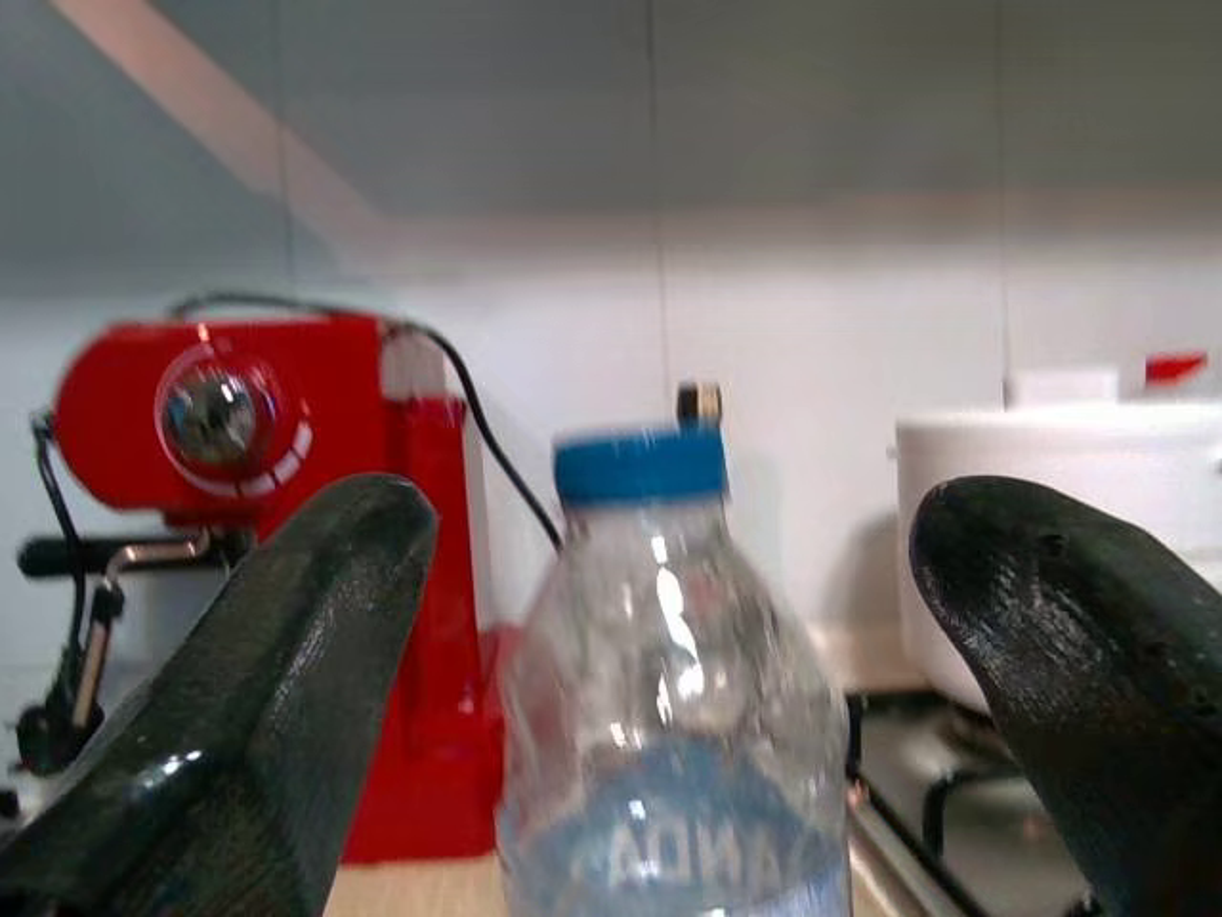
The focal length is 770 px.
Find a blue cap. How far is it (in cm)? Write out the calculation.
Position in the image: (673, 463)
Opposite edges: (554, 472), (723, 460)
Apparent span = sqrt((723 - 554)^2 + (472 - 460)^2) = 169 px
Actual span: about 2.9 cm
Depth = focal length * actual span / apparent span = 770 * 2.9 / 169 = 13.2 cm
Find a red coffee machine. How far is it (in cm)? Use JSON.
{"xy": [210, 425], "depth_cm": 36.6}
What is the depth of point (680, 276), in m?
0.606
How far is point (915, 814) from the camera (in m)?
0.380
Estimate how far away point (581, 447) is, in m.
0.132
